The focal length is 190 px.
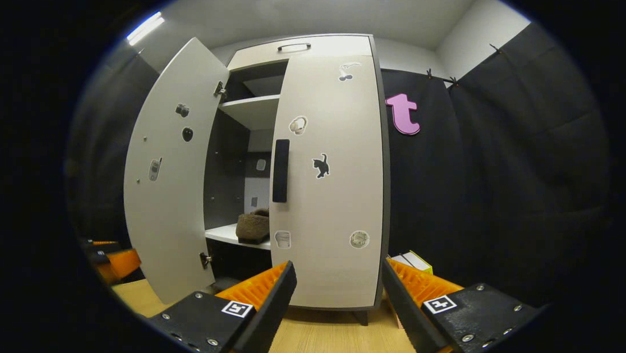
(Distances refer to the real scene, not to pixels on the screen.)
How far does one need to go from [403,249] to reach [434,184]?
428mm

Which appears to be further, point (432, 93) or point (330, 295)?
point (432, 93)

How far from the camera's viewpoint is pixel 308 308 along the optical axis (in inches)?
14.81

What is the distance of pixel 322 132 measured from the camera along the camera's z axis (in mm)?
414

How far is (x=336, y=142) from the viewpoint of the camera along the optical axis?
0.41 m

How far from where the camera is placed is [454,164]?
802 millimetres

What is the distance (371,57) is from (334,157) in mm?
374

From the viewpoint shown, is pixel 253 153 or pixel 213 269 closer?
pixel 213 269

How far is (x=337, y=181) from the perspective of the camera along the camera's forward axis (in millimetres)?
395

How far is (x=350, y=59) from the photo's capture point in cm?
43.0

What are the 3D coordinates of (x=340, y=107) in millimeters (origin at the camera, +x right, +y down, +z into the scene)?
(63, -190, 414)

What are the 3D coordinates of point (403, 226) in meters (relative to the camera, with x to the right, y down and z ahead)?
(0.455, 0.293, 0.831)

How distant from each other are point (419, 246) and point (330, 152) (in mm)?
808

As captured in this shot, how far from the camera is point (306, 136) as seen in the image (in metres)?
0.42

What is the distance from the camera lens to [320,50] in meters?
0.46

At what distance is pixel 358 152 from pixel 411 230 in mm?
701

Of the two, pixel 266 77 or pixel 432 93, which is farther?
pixel 432 93

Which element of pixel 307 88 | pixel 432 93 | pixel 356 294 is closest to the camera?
pixel 356 294

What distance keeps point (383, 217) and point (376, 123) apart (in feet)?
0.80

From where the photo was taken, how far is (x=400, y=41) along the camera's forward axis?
1268mm

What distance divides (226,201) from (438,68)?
200.6 centimetres

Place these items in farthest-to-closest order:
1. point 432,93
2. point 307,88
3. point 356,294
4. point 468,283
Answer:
1. point 432,93
2. point 468,283
3. point 307,88
4. point 356,294

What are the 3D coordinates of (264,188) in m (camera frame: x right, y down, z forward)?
(-0.226, 0.064, 0.827)
